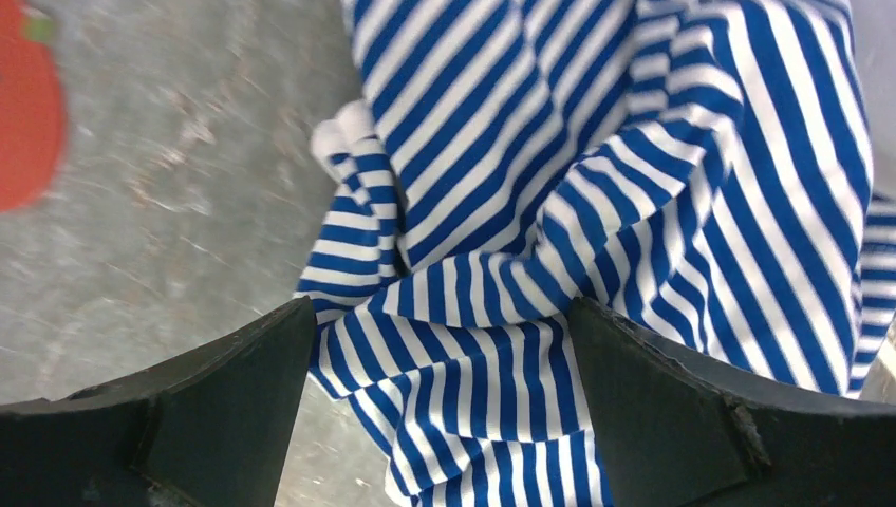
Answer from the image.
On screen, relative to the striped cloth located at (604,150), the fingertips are lower.
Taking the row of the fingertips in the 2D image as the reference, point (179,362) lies below it.
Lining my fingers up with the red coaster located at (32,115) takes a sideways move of 14.0 cm left.
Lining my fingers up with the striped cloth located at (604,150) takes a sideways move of 4.5 cm right.
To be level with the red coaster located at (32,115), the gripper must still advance 5.4 cm.
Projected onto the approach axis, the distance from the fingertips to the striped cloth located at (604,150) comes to 2.0 cm.
